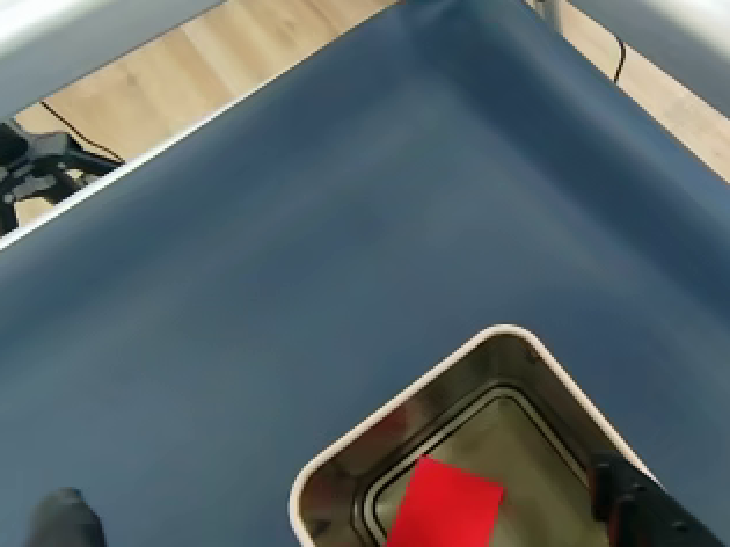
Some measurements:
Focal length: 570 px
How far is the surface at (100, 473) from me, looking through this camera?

24.6 cm

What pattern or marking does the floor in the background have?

The floor has light wood grain with lines between the planks.

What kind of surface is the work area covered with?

It is covered with a smooth, dark blue sheet.

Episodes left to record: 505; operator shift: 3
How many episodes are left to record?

505 episodes

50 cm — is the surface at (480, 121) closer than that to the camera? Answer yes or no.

Yes

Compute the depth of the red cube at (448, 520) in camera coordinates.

19.2 cm

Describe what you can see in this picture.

A metal container with rounded corners and a pale rim sits on a dark blue surface, with a bright red block inside it. Dark gripper parts show at the bottom edge of the view. Beyond the blue surface there are pale metal bars, a wooden floor, thin black cables and some black equipment on the left.

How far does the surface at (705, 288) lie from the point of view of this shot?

21.1 cm

